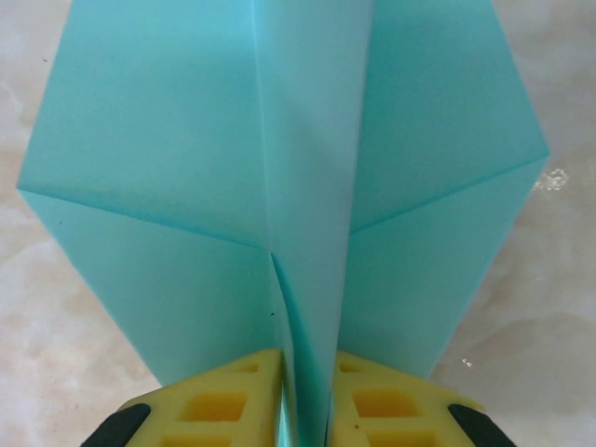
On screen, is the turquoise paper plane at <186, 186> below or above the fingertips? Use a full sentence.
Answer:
The turquoise paper plane at <186, 186> appears above the fingertips in the frame.
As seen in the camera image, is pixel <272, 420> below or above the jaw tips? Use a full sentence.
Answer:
Pixel <272, 420> appears below the jaw tips in the camera image.
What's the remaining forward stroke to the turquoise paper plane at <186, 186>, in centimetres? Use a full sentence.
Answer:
Only counting the approach direction, the turquoise paper plane at <186, 186> is forward of the fingertip plane by 2.0 cm.
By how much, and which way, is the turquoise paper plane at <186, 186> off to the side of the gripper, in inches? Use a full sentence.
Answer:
The horizontal offset in the image from the tool tip to the turquoise paper plane at <186, 186> is 1.1 in left.
